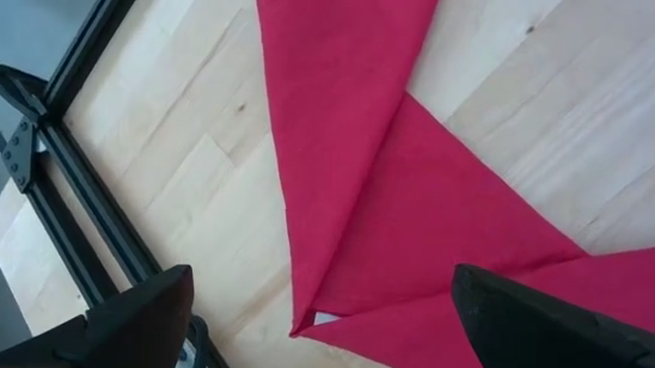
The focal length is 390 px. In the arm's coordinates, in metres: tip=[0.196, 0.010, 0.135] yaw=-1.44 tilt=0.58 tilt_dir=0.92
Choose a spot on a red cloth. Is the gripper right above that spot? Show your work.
Red cloth: pixel (403, 209)
Spot straight below the gripper: (406, 258)
Error right in the picture: about -0.001 m
Error up in the picture: about 0.030 m
Picture right, in the arm's axes = (cos(yaw), sin(yaw)) = (cos(-1.44), sin(-1.44)) = (0.130, -0.991)
Picture up, in the arm's axes = (-sin(yaw), cos(yaw)) = (0.991, 0.130)
Move = error right * picture right + error up * picture up = -0.001 * (0.130, -0.991) + 0.030 * (0.991, 0.130) = (0.030, 0.005) m
New position = tip + move = (0.196, 0.010) + (0.030, 0.005) = (0.226, 0.015) m
Length of the move = sqrt(0.030^2 + 0.005^2) = 0.030 m
Lined up (within 0.02 m)? 0.030 >= 0.02, so no
